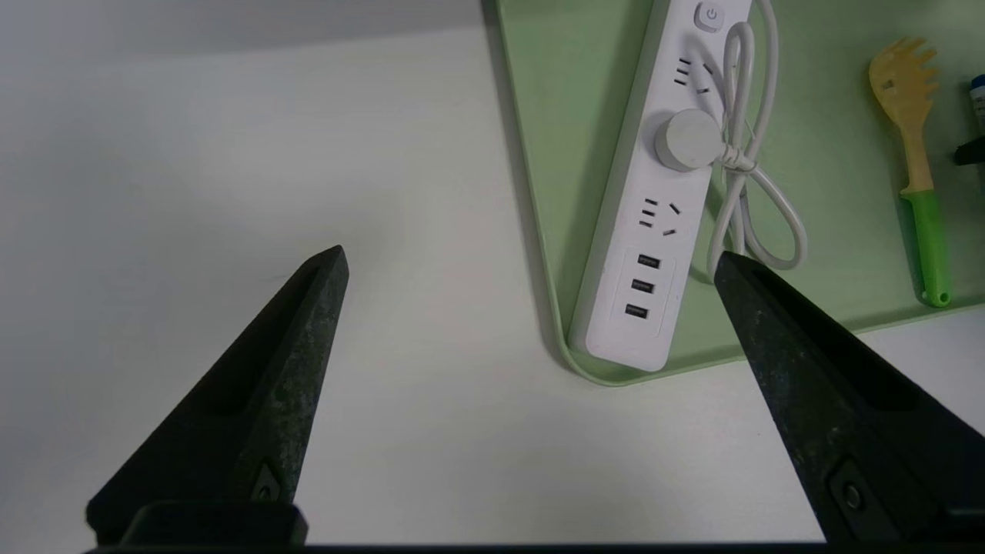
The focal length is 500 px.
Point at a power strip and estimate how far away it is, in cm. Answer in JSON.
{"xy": [634, 279], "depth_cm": 26.7}
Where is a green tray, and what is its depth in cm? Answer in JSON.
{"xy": [572, 39], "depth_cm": 30.4}
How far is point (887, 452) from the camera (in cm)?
6.9
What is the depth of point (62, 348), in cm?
25.3
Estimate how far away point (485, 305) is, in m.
0.29
